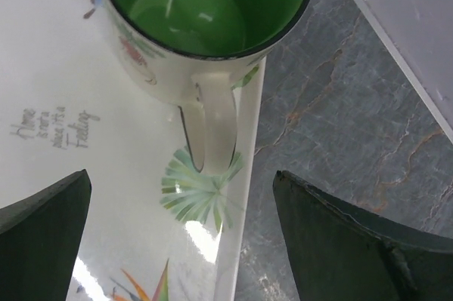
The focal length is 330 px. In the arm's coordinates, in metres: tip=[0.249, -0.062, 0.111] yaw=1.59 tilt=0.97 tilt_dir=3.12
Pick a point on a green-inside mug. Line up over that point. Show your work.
Green-inside mug: at (203, 11)
Where the gripper would land: (176, 173)
Gap right in the image: about 0.020 m
Gap up in the image: about 0.124 m
Image right, in the arm's axes = (cos(yaw), sin(yaw)) = (cos(1.59), sin(1.59)) = (-0.019, 1.000)
Image up, in the arm's axes = (-sin(yaw), cos(yaw)) = (-1.000, -0.019)
Move = gap right * image right + gap up * image up = 0.020 * (-0.019, 1.000) + 0.124 * (-1.000, -0.019) = (-0.124, 0.018) m
New position = tip + move = (0.249, -0.062) + (-0.124, 0.018) = (0.125, -0.044) m
Distance to move = sqrt((-0.124)^2 + 0.018^2) = 0.125 m
Lined up before moving (within 0.02 m)? 0.125 >= 0.02, so no
